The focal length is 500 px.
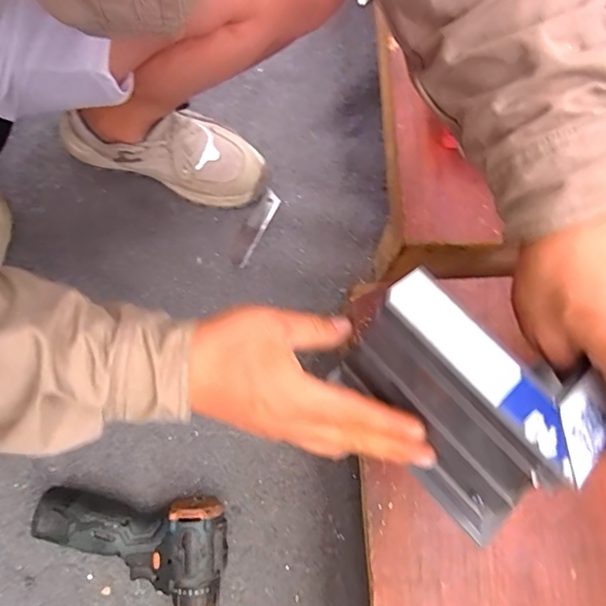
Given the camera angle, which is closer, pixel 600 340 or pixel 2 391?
pixel 600 340

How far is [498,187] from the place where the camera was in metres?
0.283

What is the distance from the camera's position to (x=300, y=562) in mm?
551

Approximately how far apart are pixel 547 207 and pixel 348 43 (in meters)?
0.557

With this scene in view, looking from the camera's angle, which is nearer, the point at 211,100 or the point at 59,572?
the point at 59,572

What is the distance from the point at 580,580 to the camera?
1.321ft

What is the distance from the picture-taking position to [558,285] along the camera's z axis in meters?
0.257

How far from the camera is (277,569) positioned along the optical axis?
55.0 cm

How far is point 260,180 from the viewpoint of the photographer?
25.01 inches

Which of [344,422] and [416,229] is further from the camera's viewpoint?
[416,229]

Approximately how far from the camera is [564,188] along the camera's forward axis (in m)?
0.254

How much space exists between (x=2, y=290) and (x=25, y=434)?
0.089 m

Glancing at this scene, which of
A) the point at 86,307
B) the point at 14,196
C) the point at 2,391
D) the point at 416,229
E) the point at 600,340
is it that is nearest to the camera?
the point at 600,340

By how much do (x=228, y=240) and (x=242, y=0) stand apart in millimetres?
336

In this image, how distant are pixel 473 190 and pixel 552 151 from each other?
0.248 meters

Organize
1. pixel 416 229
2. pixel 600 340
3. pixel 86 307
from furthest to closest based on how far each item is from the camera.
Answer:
pixel 416 229 > pixel 86 307 > pixel 600 340

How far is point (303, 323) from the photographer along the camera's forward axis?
0.320 m

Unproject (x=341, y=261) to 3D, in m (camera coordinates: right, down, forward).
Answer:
(0.049, -0.052, 0.636)

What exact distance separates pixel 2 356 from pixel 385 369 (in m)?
0.219

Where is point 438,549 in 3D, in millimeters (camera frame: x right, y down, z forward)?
(110, 200, 408)

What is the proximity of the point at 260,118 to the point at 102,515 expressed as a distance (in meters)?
0.523

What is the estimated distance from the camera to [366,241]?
25.33 inches

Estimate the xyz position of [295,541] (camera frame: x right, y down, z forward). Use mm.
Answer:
(-8, 264, 556)
